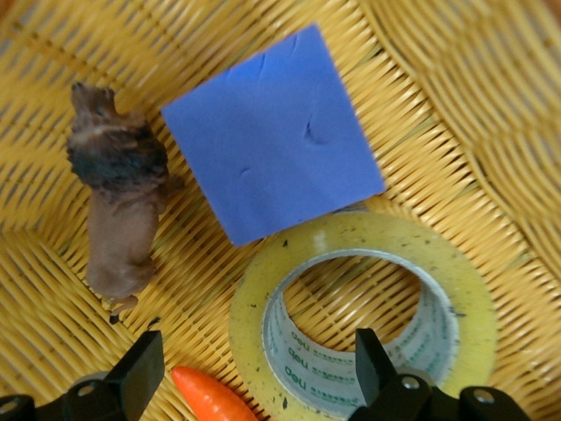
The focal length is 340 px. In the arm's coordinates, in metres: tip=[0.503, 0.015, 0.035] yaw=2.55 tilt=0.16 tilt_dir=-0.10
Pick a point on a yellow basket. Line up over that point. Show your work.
Yellow basket: at (452, 81)
Going straight down, the gripper lands at: (260, 335)
Error right in the picture: about 0.083 m
Error up in the picture: about 0.115 m
Picture right, in the arm's axes = (cos(yaw), sin(yaw)) = (cos(2.55), sin(2.55)) = (-0.830, 0.558)
Picture up, in the arm's axes = (-sin(yaw), cos(yaw)) = (-0.558, -0.830)
Move = error right * picture right + error up * picture up = 0.083 * (-0.830, 0.558) + 0.115 * (-0.558, -0.830) = (-0.133, -0.049) m
Goal = tip + move = (0.503, 0.015) + (-0.133, -0.049) = (0.370, -0.034) m
Distance to move = sqrt((-0.133)^2 + (-0.049)^2) = 0.142 m
Already lined up (within 0.02 m)? 0.142 >= 0.02, so no
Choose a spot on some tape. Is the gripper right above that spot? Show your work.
Tape: at (301, 379)
Going straight down, the gripper lands at: (260, 335)
Error right in the picture: about 0.020 m
Error up in the picture: about -0.023 m
Picture right, in the arm's axes = (cos(yaw), sin(yaw)) = (cos(2.55), sin(2.55)) = (-0.830, 0.558)
Picture up, in the arm's axes = (-sin(yaw), cos(yaw)) = (-0.558, -0.830)
Move = error right * picture right + error up * picture up = 0.020 * (-0.830, 0.558) + (-0.023) * (-0.558, -0.830) = (-0.004, 0.030) m
Goal = tip + move = (0.503, 0.015) + (-0.004, 0.030) = (0.499, 0.045) m
Distance to move = sqrt((-0.004)^2 + 0.030^2) = 0.030 m
Lined up (within 0.02 m)? 0.030 >= 0.02, so no
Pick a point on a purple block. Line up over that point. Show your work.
Purple block: at (269, 136)
Going straight down, the gripper lands at: (260, 335)
Error right in the picture: about 0.013 m
Error up in the picture: about 0.093 m
Picture right, in the arm's axes = (cos(yaw), sin(yaw)) = (cos(2.55), sin(2.55)) = (-0.830, 0.558)
Picture up, in the arm's axes = (-sin(yaw), cos(yaw)) = (-0.558, -0.830)
Move = error right * picture right + error up * picture up = 0.013 * (-0.830, 0.558) + 0.093 * (-0.558, -0.830) = (-0.063, -0.070) m
Goal = tip + move = (0.503, 0.015) + (-0.063, -0.070) = (0.440, -0.055) m
Distance to move = sqrt((-0.063)^2 + (-0.070)^2) = 0.094 m
Already lined up (within 0.02 m)? 0.094 >= 0.02, so no
